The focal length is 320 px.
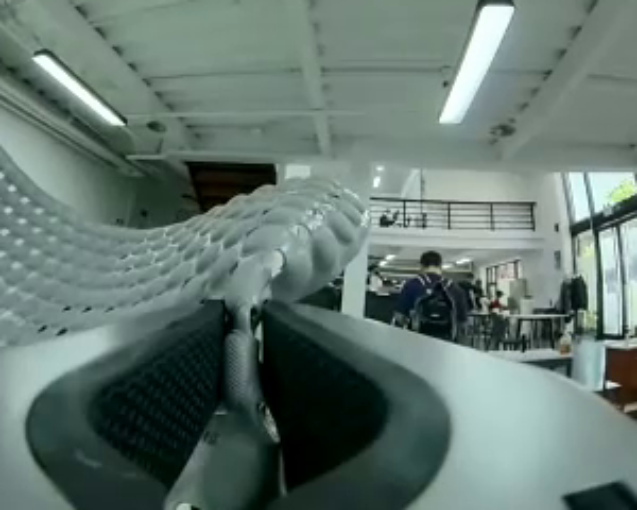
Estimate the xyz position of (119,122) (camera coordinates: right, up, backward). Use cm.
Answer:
(-185.2, 115.7, -243.2)

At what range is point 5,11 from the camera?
119.8 centimetres

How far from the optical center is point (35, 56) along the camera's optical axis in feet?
4.596

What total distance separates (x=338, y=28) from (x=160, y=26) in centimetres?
128.1

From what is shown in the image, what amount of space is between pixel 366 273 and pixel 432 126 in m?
1.526

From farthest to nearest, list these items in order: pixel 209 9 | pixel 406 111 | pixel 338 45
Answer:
pixel 406 111 → pixel 338 45 → pixel 209 9

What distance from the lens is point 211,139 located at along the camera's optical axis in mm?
3409

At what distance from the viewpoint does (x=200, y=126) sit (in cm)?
324.7

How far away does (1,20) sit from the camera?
119.5 centimetres

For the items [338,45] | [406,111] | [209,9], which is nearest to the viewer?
[209,9]

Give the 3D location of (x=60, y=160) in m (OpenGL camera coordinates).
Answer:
(-3.109, 0.954, -2.983)

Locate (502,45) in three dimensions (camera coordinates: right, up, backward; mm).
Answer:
(1315, 1269, -1768)

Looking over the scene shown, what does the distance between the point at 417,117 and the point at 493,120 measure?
72.6 cm

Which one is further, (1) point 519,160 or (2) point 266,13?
(1) point 519,160

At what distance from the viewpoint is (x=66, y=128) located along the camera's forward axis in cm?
258.8

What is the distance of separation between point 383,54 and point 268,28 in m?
0.830

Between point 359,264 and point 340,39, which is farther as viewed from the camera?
point 359,264

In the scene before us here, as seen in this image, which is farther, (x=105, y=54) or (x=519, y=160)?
(x=519, y=160)

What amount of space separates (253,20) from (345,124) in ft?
5.025

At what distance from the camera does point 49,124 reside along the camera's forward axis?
2.390 m

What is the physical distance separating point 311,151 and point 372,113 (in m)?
0.834

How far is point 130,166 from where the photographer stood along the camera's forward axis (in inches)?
150.27

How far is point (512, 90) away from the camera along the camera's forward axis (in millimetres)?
2243
